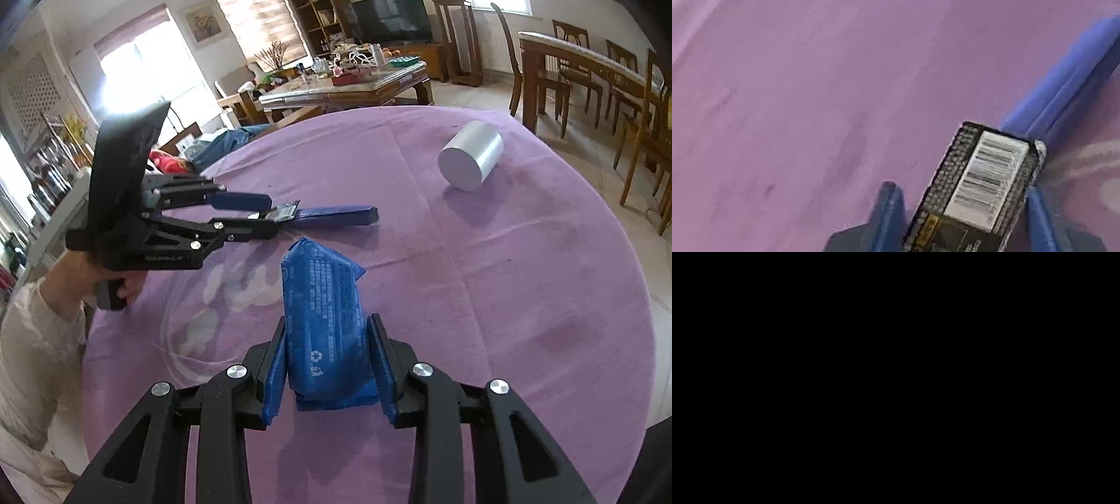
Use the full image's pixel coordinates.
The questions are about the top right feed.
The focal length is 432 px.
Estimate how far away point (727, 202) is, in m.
0.136
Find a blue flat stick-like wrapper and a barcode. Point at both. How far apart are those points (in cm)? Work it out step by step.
Blue flat stick-like wrapper: pixel (1072, 81), depth ≈ 15.6 cm
Barcode: pixel (987, 178), depth ≈ 12.7 cm
Offset across the image ≈ 4.5 cm
Depth offset = 15.6 − 12.7 = 2.9 cm
Straight-line distance = √(offset across the image² + depth offset²) = √(4.5² + 2.9²) = 5.4 cm
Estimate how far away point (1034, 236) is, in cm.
10.8
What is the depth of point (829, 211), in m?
0.137
